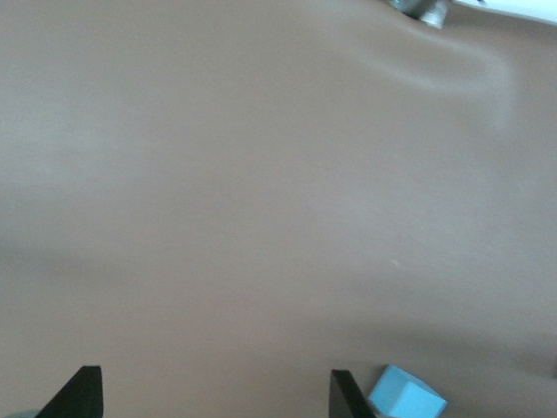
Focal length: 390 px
the blue block at column 408, row 401 side relative to gripper (left/right) = Right.
fingertip approach distance the blue block at column 408, row 401 = 33.4 cm.
the blue block at column 408, row 401 vertical misalignment, end effector frame = 17.7 cm down.
